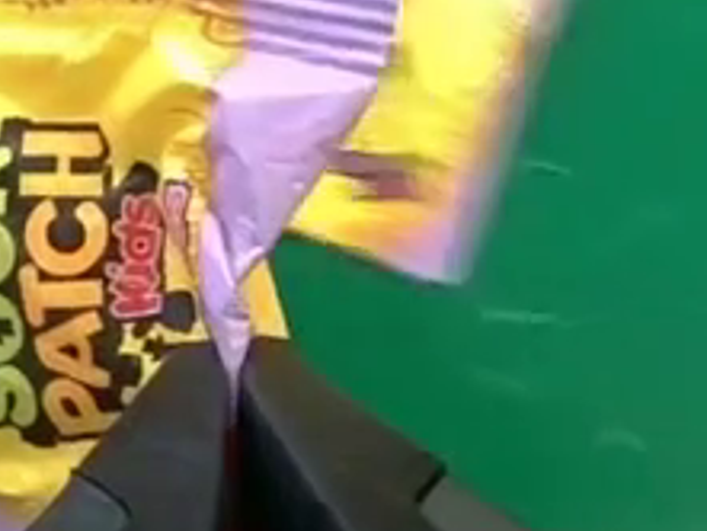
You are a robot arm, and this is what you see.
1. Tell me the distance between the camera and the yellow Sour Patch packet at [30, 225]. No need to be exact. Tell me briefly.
It's about 11 centimeters away.
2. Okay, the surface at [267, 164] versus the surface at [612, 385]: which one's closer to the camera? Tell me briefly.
The surface at [267, 164], it seems.
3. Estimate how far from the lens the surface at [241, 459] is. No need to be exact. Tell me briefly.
9 centimeters from the camera.
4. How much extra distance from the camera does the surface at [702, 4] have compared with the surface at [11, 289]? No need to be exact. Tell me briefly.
Roughly 7 centimeters.
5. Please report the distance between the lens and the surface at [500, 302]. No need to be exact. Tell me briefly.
Looks like 18 centimeters.
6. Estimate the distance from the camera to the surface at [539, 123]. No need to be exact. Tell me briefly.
18 centimeters.
